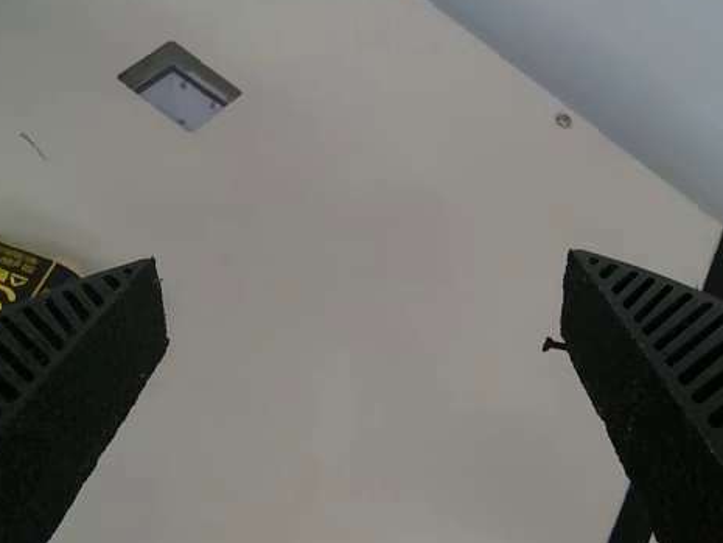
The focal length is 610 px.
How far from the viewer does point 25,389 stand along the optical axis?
0.085 meters

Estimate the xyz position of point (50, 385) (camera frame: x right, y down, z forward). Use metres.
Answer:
(-0.044, 0.016, 0.088)

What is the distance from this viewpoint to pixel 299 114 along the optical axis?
424mm

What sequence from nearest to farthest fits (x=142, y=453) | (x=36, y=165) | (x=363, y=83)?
(x=142, y=453)
(x=36, y=165)
(x=363, y=83)

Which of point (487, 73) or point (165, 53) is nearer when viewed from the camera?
point (165, 53)

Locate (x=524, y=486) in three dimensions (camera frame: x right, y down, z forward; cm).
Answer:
(9.6, 12.6, 35.1)

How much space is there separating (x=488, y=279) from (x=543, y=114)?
170 millimetres

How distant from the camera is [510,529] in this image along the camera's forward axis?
33.8 centimetres

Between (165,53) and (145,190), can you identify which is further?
(165,53)

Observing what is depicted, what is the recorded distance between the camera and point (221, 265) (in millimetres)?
361

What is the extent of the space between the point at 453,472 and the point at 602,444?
0.349 feet

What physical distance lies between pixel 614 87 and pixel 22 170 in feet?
1.467

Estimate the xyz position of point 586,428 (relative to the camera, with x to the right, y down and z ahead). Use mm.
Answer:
(144, 100, 378)

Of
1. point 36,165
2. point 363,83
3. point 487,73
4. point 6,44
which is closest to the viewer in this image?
point 36,165

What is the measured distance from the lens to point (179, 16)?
433 millimetres

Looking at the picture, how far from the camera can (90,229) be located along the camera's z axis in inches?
13.76

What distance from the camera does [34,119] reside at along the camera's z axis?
14.55 inches

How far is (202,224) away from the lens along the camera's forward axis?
36.9 cm

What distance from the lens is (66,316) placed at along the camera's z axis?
10.1 centimetres

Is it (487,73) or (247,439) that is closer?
(247,439)

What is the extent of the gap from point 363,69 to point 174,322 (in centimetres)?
23.8

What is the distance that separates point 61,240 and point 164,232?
0.053 m

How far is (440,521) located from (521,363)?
11.3 cm
